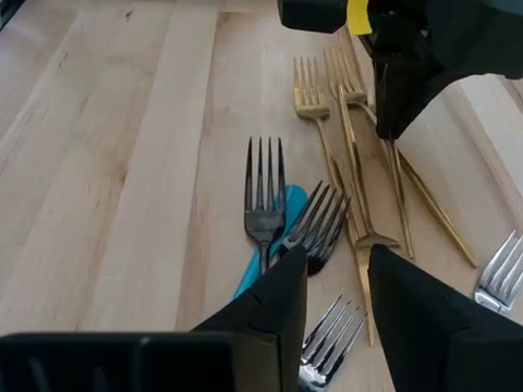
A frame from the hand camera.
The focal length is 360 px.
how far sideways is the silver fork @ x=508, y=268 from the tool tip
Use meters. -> 0.112 m to the right
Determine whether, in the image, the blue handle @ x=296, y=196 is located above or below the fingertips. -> above
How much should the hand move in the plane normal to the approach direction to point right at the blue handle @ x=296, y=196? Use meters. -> 0.019 m to the left, 0.025 m down
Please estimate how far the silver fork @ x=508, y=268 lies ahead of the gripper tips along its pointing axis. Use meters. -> 0.092 m
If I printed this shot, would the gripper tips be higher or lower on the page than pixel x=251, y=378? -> higher
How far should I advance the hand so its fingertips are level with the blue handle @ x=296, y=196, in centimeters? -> 12.2 cm
